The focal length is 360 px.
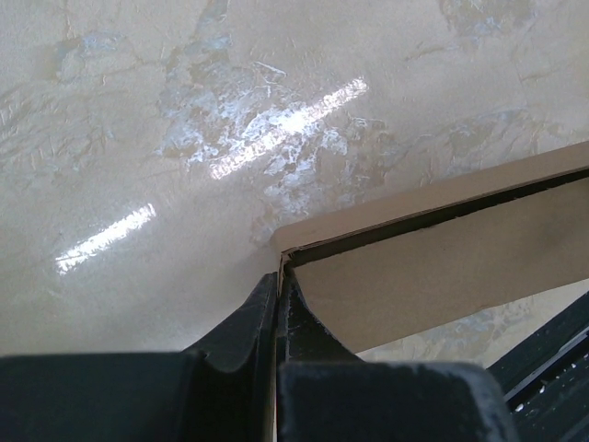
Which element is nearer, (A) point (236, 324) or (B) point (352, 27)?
(A) point (236, 324)

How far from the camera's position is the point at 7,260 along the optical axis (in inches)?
8.74

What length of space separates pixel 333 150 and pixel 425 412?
233 millimetres

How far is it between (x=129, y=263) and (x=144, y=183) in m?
0.053

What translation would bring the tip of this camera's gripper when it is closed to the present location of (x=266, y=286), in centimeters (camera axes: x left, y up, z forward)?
(0.4, 0.2, -2.1)

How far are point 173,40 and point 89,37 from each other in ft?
0.167

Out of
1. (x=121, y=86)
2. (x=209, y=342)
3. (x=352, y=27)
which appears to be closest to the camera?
(x=209, y=342)

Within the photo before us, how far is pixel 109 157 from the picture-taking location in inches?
9.01

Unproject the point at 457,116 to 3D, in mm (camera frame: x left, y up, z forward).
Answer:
(-118, 80, 267)

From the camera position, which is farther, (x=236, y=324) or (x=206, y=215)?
(x=206, y=215)

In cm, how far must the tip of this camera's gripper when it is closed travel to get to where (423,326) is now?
7.0

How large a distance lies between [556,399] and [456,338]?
0.105m

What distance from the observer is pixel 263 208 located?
9.70 inches

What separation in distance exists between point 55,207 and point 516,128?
333 millimetres

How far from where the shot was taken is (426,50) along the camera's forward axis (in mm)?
261

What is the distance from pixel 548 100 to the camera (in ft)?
0.914

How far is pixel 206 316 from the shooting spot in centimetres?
24.3

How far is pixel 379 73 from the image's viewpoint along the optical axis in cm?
25.6

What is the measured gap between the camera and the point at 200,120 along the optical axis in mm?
237

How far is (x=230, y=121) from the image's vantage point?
9.46 inches

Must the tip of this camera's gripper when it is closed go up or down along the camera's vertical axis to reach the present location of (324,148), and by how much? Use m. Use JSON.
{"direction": "up", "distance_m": 0.077}

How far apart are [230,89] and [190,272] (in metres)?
0.125

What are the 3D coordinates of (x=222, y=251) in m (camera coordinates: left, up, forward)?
(0.053, -0.019, 0.243)

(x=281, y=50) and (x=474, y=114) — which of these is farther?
(x=474, y=114)

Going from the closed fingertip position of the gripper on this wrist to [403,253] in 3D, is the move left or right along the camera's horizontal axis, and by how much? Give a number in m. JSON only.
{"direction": "right", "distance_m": 0.054}

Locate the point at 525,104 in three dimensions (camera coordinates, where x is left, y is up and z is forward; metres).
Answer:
(-0.175, 0.093, 0.276)

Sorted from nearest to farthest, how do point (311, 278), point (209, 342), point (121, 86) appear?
point (209, 342) < point (311, 278) < point (121, 86)
